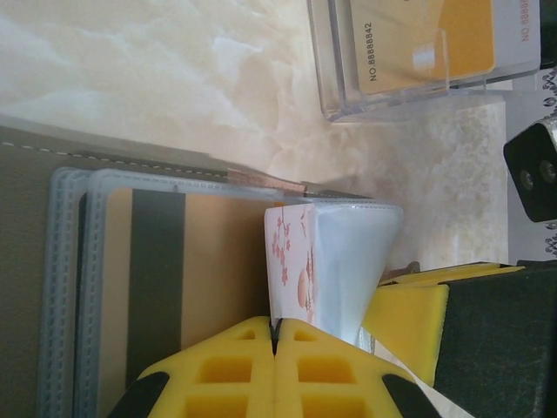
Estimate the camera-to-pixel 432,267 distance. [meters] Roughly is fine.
~0.25 m.

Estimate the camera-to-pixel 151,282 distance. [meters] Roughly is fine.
~0.09 m.

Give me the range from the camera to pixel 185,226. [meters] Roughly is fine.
~0.10 m.

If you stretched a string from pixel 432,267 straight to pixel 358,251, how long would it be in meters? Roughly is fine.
~0.13 m.

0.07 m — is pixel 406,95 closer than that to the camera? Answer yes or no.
No.

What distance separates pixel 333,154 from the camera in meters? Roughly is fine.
~0.15 m.

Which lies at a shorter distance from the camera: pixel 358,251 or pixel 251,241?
Pixel 251,241.

